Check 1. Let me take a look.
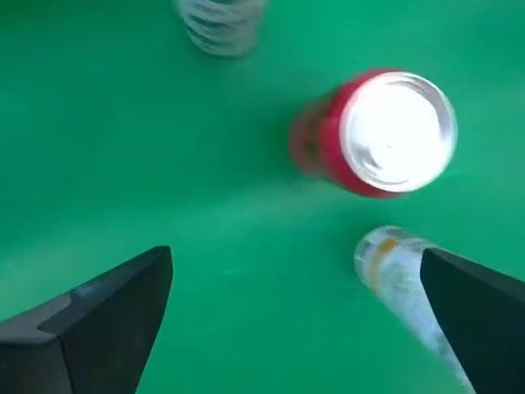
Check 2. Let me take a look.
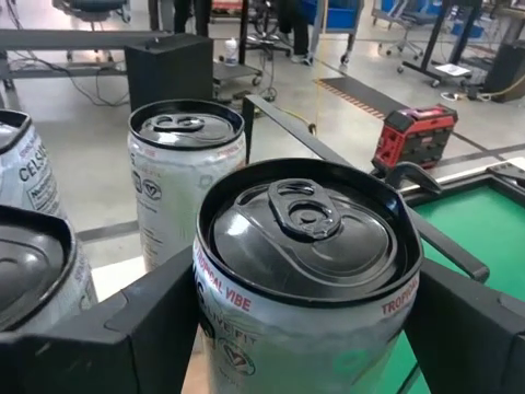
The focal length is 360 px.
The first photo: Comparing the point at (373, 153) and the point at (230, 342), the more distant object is the point at (230, 342).
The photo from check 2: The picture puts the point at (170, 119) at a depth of 17 cm.
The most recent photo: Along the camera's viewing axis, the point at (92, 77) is 314 cm out.
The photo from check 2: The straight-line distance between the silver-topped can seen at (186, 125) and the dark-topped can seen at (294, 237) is 11 cm.
